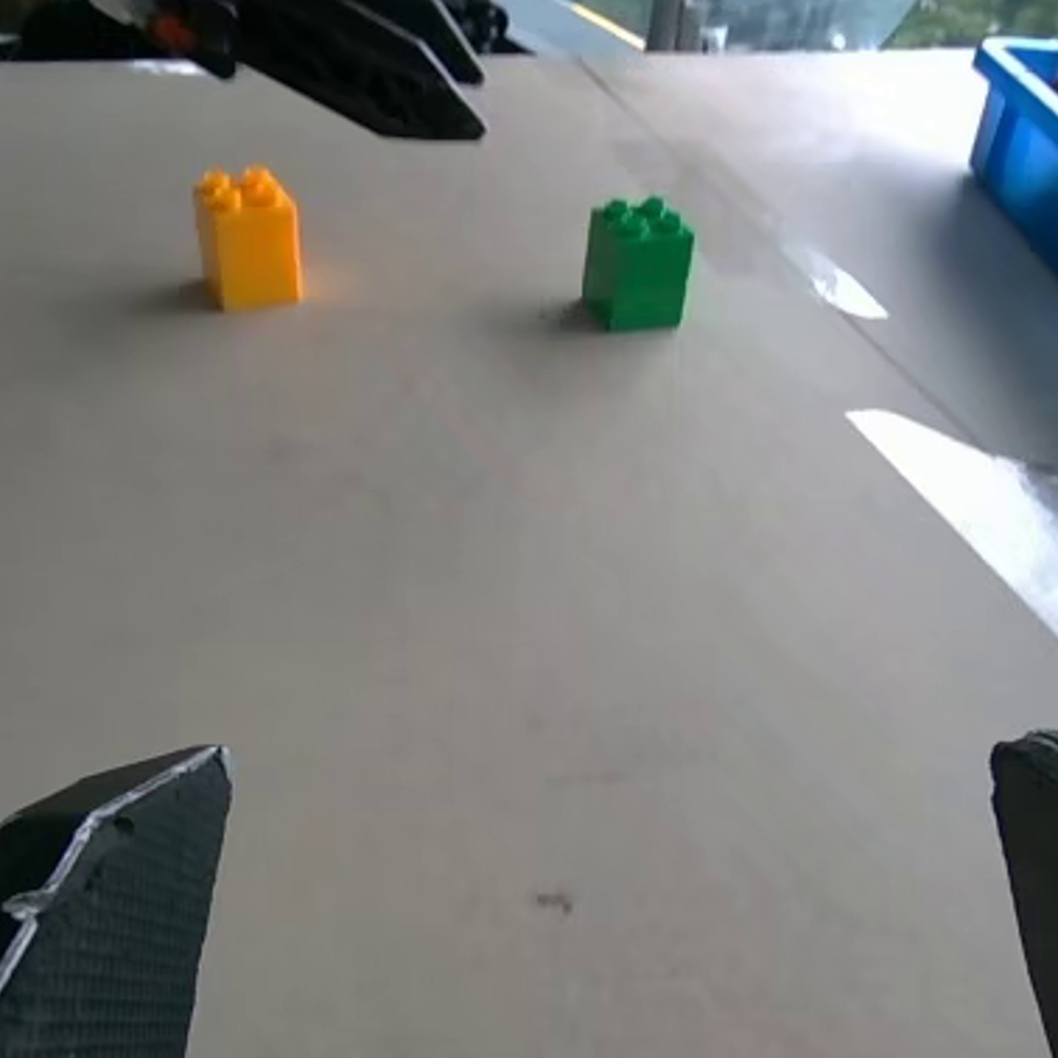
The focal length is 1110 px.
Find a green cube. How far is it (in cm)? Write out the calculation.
Pixel: (639, 247)
Edge pixels: (630, 328), (645, 203)
Size in the image = sqrt((645 - 630)^2 + (328 - 203)^2) = 126 px
Actual size: about 4.5 cm
Depth = focal length * actual size / size in the image = 1110 * 4.5 / 126 = 39.6 cm
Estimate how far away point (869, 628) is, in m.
0.300
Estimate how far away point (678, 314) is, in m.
0.411
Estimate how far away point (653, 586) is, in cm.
30.6
